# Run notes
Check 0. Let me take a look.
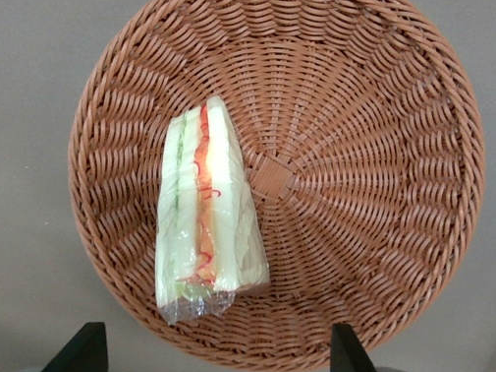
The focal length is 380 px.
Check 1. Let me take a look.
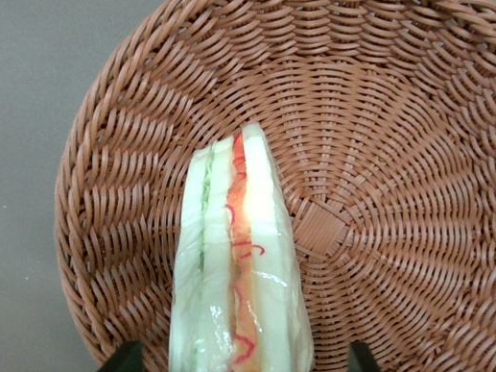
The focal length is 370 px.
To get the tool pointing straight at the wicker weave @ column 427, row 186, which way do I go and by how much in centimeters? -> right 10.9 centimeters, up 6.7 centimeters
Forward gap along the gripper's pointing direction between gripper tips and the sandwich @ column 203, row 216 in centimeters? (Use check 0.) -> about 6.8 centimeters
